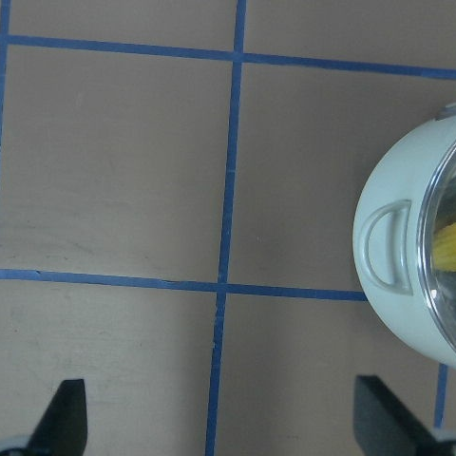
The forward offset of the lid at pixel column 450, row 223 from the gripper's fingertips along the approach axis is 9.4 inches.
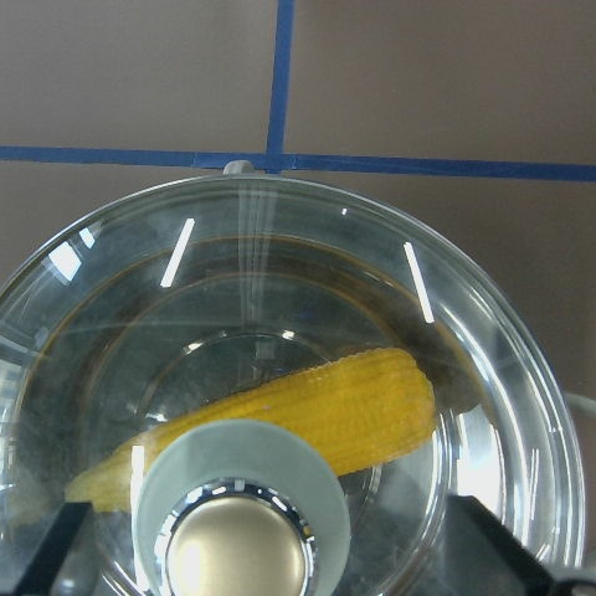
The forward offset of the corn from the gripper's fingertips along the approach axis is 3.6 inches.
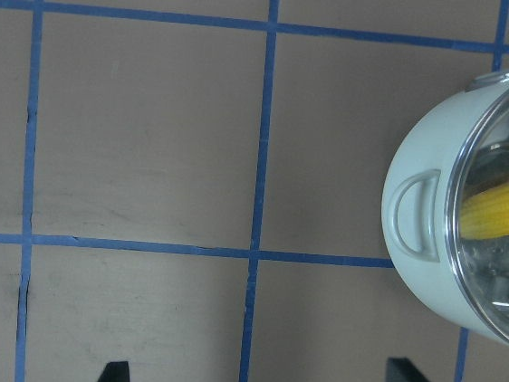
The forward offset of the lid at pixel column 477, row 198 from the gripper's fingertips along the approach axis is 9.0 inches.
